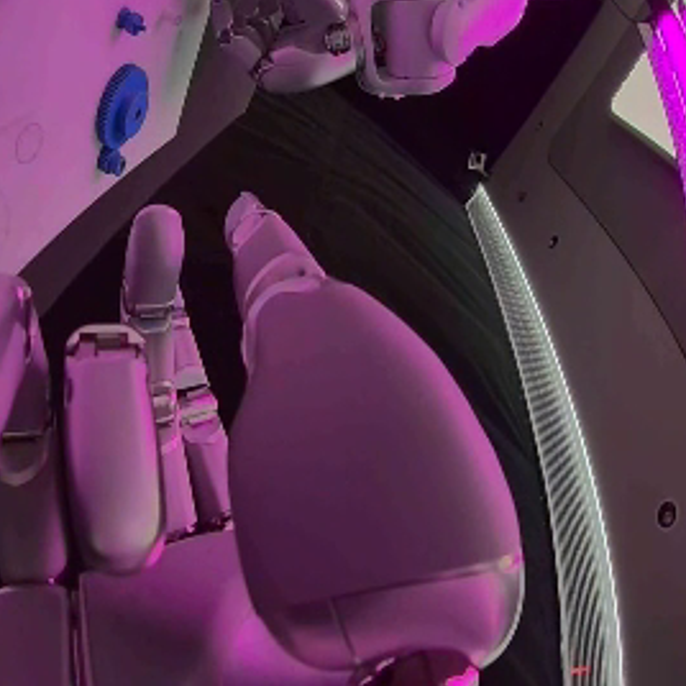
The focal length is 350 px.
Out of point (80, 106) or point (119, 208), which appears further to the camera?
point (119, 208)

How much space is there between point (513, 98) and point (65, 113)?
3430 mm

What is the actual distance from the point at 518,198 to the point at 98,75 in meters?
2.832

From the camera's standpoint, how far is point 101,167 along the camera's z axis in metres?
0.226

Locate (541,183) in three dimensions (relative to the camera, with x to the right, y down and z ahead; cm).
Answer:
(147.8, -88.2, 226.1)

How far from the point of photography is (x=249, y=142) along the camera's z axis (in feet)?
4.567

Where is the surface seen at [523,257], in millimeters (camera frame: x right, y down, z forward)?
(1208, -430, 2158)

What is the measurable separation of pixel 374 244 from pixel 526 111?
2.307 metres

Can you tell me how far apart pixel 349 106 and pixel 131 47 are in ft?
8.741

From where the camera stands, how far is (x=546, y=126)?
242.6 cm

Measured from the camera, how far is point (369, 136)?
2370 millimetres

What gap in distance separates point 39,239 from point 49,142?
69 mm

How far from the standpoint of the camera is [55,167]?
0.557 ft

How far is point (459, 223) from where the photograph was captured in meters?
2.482

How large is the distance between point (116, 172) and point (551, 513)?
164.3 centimetres

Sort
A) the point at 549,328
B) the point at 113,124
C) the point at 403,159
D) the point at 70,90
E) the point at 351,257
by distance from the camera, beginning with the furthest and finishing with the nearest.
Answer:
the point at 403,159
the point at 549,328
the point at 351,257
the point at 113,124
the point at 70,90

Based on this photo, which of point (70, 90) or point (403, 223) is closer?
point (70, 90)

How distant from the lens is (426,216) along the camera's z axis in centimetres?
214.8

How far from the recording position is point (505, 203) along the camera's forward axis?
2.571 m

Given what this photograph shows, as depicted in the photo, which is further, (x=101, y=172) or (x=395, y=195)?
(x=395, y=195)

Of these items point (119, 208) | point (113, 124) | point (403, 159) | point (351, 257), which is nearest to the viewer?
point (113, 124)

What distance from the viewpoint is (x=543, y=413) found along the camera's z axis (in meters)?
1.560

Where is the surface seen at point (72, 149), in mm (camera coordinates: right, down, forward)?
(-191, -116, 183)
